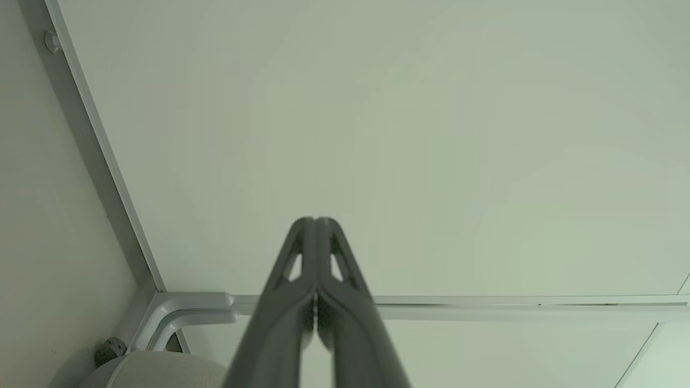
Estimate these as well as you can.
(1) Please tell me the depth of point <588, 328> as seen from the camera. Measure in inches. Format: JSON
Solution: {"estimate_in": 35.9}
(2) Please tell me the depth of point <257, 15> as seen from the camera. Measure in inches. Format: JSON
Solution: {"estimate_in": 22.2}
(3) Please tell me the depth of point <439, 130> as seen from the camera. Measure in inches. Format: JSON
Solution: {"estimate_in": 25.9}
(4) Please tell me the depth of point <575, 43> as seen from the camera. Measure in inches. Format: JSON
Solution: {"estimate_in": 22.9}
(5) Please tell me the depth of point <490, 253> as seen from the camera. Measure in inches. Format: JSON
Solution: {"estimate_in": 31.8}
